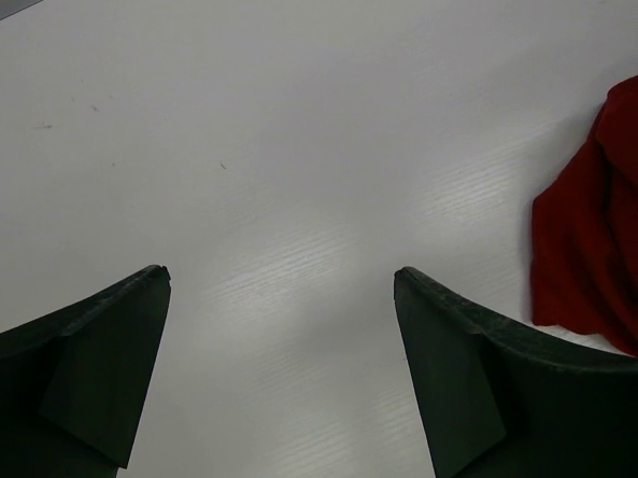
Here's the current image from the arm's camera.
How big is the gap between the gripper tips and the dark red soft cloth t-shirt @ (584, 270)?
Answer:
27.7 cm
